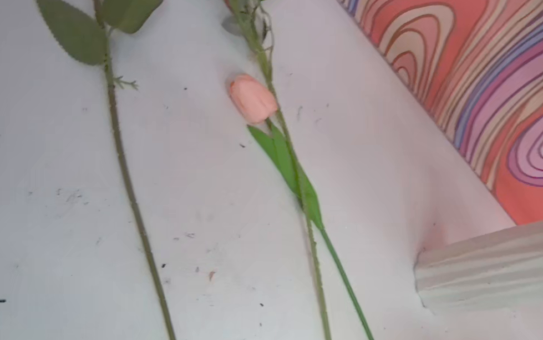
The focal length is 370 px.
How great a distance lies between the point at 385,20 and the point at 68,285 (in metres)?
0.520

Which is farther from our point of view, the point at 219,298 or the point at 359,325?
the point at 359,325

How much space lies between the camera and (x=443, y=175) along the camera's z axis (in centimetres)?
57.1

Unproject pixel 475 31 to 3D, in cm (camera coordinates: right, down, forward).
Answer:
(30.1, -18.9, 52.6)

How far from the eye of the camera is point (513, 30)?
1.654ft

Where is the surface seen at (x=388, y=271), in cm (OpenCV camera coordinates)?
(14.4, 11.6, 42.7)

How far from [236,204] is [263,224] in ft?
0.103

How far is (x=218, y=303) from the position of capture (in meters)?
0.307

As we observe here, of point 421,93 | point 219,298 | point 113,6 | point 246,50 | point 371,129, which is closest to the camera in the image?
point 219,298

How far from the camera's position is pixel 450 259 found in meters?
0.414

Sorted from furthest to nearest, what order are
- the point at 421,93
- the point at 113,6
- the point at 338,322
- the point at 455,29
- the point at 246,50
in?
the point at 421,93
the point at 455,29
the point at 246,50
the point at 338,322
the point at 113,6

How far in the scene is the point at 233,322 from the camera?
308 millimetres

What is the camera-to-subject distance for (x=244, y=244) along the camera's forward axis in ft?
1.108

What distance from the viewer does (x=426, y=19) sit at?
545mm

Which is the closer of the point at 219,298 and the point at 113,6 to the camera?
the point at 219,298

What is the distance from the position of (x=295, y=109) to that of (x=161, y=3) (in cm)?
15.9

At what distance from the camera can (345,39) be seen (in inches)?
20.92

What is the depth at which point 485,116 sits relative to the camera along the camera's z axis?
1.961 ft

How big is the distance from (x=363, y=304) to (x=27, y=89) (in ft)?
1.110

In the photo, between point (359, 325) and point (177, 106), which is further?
point (359, 325)

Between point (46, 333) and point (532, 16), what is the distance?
622 millimetres

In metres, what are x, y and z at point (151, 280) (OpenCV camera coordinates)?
(-0.086, 0.078, 0.288)

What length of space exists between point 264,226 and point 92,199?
141mm
